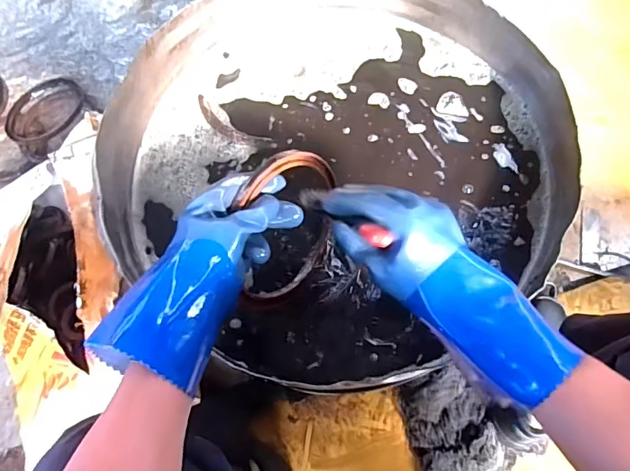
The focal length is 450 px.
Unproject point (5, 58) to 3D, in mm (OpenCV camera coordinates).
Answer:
(-670, -384, 995)

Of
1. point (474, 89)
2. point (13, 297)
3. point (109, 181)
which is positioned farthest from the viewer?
point (13, 297)

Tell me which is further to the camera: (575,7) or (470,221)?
(575,7)

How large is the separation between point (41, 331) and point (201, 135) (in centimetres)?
32.4

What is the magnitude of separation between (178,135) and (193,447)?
0.391 metres

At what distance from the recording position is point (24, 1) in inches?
41.11

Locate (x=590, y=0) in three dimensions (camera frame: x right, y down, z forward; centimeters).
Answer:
(67.6, -57.7, 106.8)

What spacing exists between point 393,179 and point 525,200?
0.175m

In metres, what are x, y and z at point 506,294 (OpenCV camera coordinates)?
(0.150, 0.046, 0.348)

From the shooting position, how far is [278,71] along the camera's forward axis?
653 millimetres

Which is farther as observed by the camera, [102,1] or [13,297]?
[102,1]

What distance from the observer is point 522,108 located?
624mm

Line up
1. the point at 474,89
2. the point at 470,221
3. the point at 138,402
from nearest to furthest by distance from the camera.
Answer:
the point at 138,402 → the point at 470,221 → the point at 474,89

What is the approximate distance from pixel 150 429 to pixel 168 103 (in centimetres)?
44.4

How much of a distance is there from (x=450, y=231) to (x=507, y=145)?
0.308m

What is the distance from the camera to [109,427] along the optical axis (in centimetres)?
33.4

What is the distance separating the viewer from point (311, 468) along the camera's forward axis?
77.4cm

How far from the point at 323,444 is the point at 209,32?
2.231 ft

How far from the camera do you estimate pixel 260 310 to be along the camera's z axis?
548 millimetres

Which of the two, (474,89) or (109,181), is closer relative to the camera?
(109,181)

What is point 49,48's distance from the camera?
99.5cm

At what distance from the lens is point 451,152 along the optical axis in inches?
23.84

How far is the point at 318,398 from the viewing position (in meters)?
0.794
